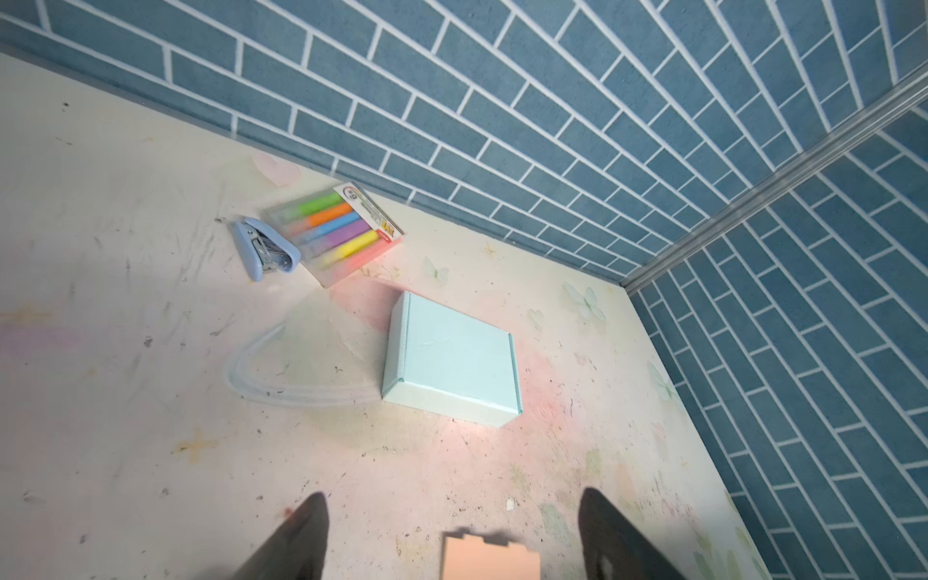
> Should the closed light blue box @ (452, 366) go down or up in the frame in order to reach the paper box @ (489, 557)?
down
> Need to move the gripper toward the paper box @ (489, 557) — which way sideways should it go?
right
